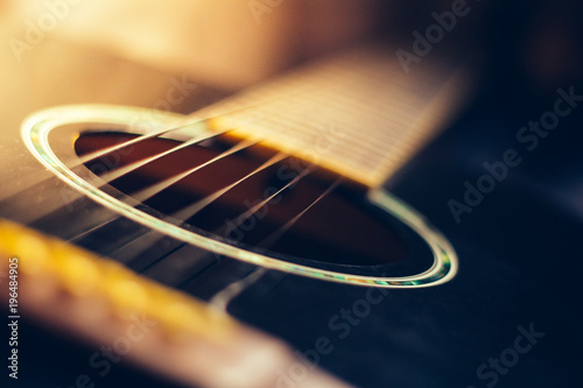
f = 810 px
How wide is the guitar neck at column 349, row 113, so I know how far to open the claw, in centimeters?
It measures about 4.7 cm.
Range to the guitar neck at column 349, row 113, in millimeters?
298 mm.
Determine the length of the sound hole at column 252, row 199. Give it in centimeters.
About 9.5 cm, I think.
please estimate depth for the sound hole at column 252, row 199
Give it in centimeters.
Somewhere near 22.8 cm.
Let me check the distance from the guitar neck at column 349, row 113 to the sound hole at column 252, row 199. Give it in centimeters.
8.3 cm
